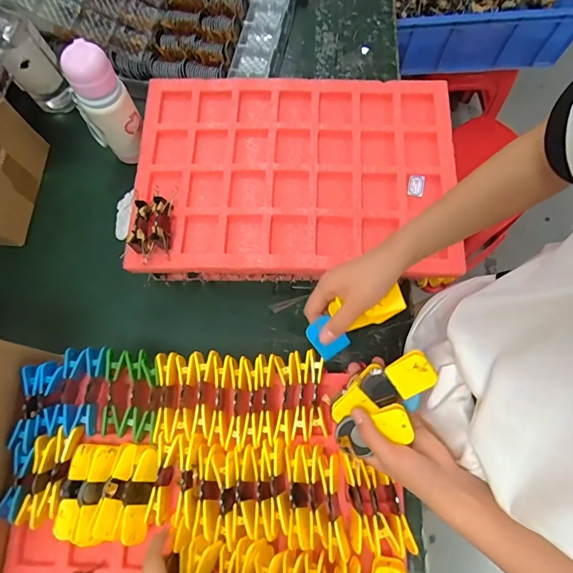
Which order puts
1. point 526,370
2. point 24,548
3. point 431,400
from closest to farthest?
point 526,370 → point 431,400 → point 24,548

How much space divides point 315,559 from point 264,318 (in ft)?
1.11

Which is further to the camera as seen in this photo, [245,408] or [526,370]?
[245,408]

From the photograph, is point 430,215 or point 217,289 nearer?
point 430,215

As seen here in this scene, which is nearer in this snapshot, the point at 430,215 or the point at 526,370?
the point at 526,370

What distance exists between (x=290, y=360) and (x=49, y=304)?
488 mm

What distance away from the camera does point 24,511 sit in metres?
0.50

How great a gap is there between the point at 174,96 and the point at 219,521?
0.65 m

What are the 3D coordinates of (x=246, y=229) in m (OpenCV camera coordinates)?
(-0.061, -0.088, 0.626)

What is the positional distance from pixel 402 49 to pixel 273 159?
24.75 inches

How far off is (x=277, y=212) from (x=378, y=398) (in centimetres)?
31.5

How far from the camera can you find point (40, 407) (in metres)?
0.53

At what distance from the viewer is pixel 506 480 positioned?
337 mm

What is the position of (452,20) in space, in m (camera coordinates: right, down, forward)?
(0.366, -0.587, 0.903)

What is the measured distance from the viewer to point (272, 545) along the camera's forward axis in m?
0.49

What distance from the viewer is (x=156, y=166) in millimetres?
660

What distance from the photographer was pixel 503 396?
0.35m

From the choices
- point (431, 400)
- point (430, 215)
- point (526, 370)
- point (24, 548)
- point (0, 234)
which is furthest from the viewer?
point (0, 234)

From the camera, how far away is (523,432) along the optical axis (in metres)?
0.33

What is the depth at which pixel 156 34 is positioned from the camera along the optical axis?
0.78 m

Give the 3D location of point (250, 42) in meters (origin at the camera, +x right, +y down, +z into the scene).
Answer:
(-0.072, -0.489, 0.819)

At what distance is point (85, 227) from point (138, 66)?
1.053ft

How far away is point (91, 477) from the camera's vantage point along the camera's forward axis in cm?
51.2
